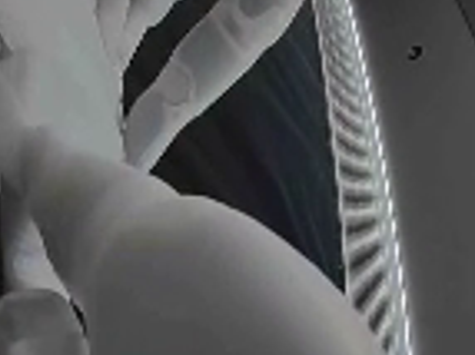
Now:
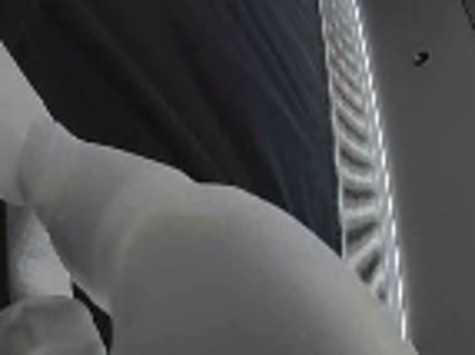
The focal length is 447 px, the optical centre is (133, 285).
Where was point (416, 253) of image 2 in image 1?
[416, 244]
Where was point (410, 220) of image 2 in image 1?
[409, 212]
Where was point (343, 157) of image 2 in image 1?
[341, 152]
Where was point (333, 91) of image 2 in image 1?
[329, 89]
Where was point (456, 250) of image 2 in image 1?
[455, 242]
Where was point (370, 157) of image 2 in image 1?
[367, 151]
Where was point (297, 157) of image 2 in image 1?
[295, 157]
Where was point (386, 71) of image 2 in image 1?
[382, 67]
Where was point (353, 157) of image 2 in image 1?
[351, 151]
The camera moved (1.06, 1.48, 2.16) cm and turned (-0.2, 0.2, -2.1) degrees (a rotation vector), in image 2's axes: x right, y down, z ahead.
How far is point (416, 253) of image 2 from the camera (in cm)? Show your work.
In image 1: (416, 244)
Lens distortion: too large to triangulate
Depth ≈ 143.6 cm
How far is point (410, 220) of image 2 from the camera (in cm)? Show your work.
In image 1: (409, 212)
Lens distortion: too large to triangulate
Depth ≈ 149.9 cm
